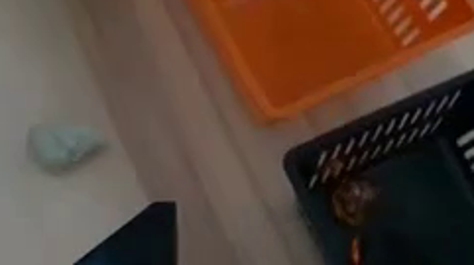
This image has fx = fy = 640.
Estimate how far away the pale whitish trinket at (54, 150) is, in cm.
28.8
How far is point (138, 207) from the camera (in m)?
0.30
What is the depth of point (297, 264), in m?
0.29
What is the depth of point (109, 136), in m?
0.31
